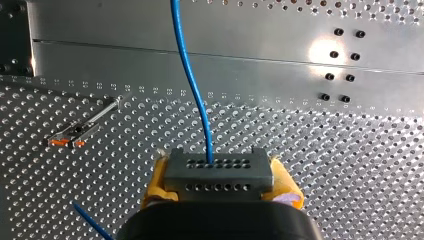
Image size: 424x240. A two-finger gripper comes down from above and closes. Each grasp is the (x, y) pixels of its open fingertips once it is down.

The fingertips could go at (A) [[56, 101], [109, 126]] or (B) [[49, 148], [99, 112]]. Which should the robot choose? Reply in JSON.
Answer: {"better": "B", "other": "slips"}

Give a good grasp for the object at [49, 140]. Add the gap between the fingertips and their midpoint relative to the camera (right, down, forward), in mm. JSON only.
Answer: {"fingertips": [[49, 120], [101, 144]], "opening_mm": 57, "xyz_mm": [-145, 4, 319]}

